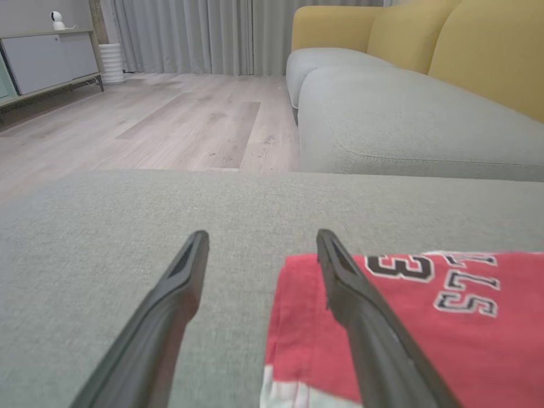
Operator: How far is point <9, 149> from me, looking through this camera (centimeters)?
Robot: 132.3 centimeters, roughly.
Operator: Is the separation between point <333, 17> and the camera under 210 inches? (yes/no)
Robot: Yes
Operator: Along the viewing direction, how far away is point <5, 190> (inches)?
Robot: Maybe 39.2 inches.
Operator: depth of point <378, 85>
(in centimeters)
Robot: I'd say 88.1 centimeters.
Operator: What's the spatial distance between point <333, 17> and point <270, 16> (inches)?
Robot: Close to 39.4 inches.
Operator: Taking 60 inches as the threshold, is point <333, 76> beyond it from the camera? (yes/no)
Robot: No
